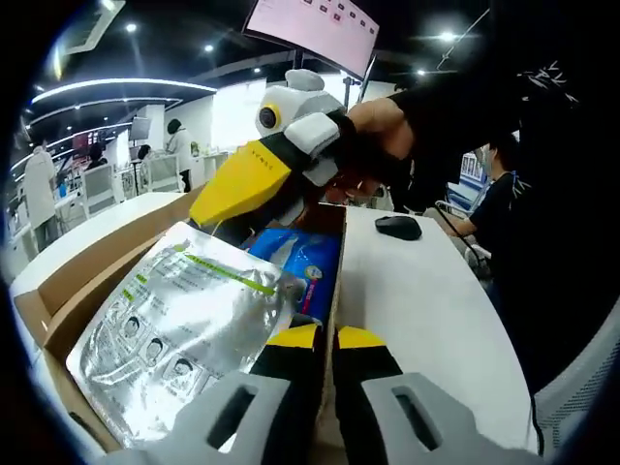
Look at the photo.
**Say whether pixel 277,149 is located less than 7.6 inches from the camera that shot this. Return a boolean.**
true

**Is pixel 239,280 more remote from the camera than the white table near 417,310? Return a boolean.**
false

**Find how much deeper the black mouse near 397,227 is than pixel 357,346 in this image. Report lengths in inches. Answer in a sentence.**
The depth of the black mouse near 397,227 exceeds that of pixel 357,346 by 11.6 inches.

**What's the depth to the silver foil pouch near 184,320? Report lengths in inches. Answer in a sentence.**
The depth of the silver foil pouch near 184,320 is 3.1 inches.

**How much distance lies between pixel 269,284 and the blue packet near 305,257, point to point? Report lengths in inches. Answer in a sentence.**
The distance of pixel 269,284 from the blue packet near 305,257 is about 3.4 inches.

**What distance separates pixel 180,356 from the camera? Report lengths in inches. Answer in a sentence.**
The depth at pixel 180,356 is 2.8 inches.

**Which has the larger depth value, pixel 269,284 or the blue packet near 305,257? Answer in a sentence.**
Comparing how far pixel 269,284 and the blue packet near 305,257 are from the camera, the farther is the blue packet near 305,257.

**Please report the distance between the lens and pixel 331,221. Report lengths in inches. Answer in a sentence.**
Seen from the camera, pixel 331,221 lies at a depth of 9.5 inches.

